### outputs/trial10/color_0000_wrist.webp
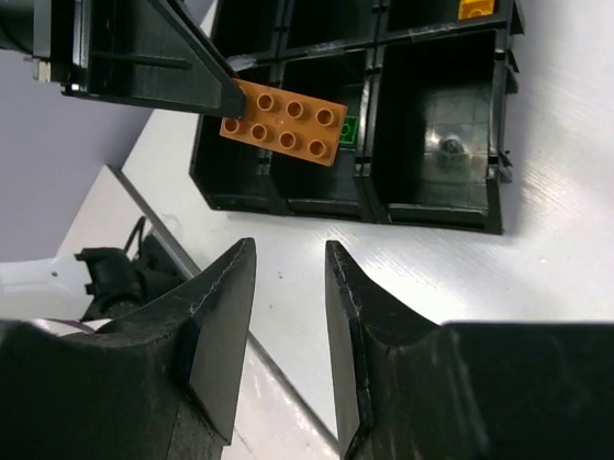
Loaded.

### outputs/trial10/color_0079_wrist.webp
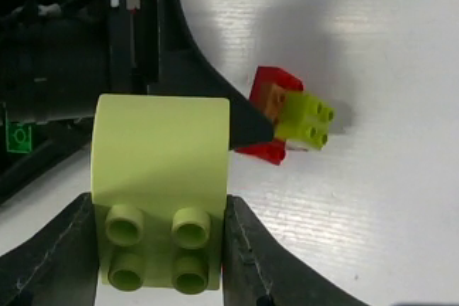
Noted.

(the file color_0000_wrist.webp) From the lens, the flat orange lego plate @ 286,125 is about 0.22 meters away.
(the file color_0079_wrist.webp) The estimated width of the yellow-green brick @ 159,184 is 0.03 meters.
